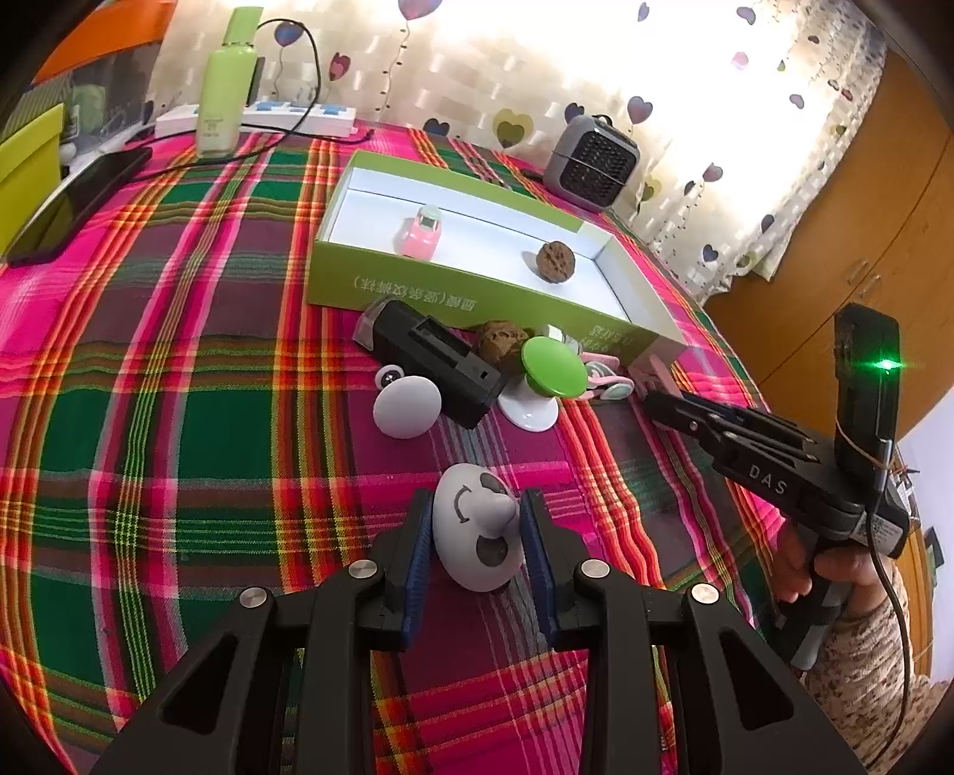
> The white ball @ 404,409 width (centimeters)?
2.6 centimeters
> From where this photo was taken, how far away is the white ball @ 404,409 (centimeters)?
12.7 centimeters
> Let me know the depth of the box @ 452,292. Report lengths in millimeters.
167 millimeters
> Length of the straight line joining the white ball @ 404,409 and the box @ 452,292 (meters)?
0.069 meters
